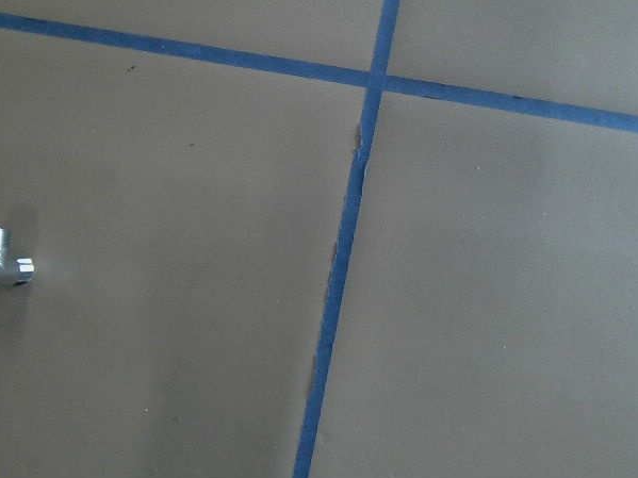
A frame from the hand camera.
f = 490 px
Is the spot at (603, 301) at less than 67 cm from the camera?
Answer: yep
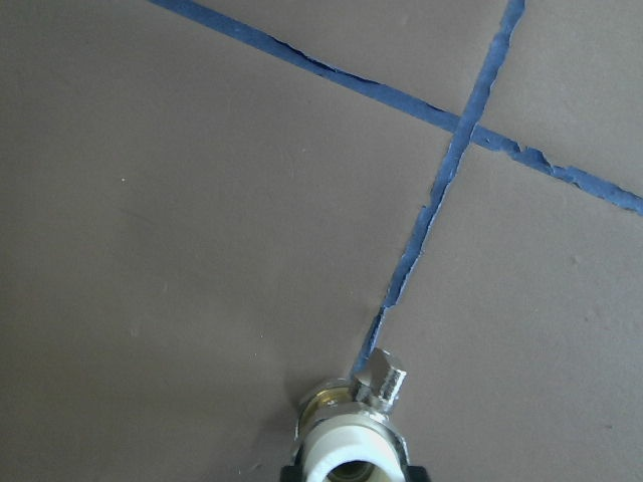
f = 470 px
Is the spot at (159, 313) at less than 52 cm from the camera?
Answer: yep
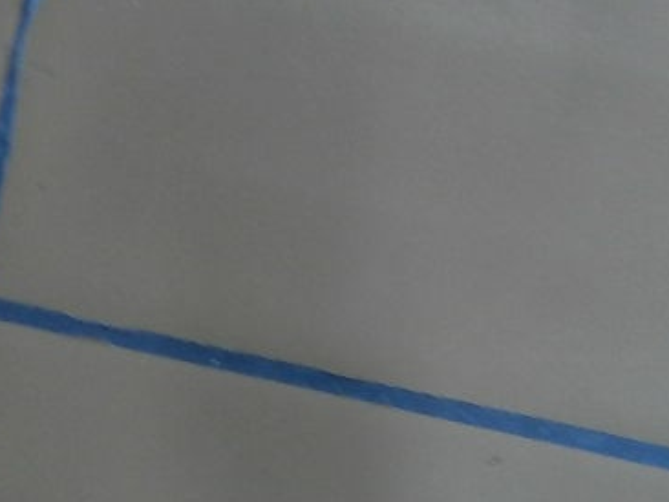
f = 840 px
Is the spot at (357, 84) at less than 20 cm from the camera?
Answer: nope
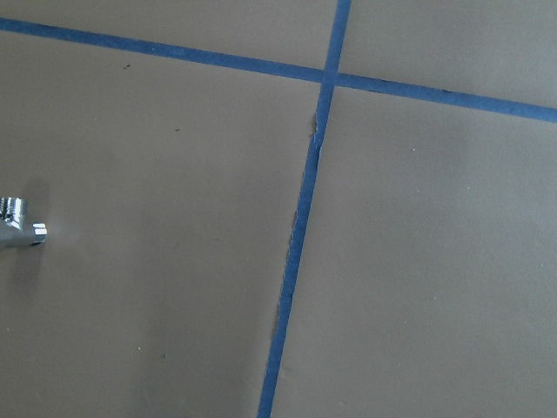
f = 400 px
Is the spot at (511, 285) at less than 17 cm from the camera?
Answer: nope
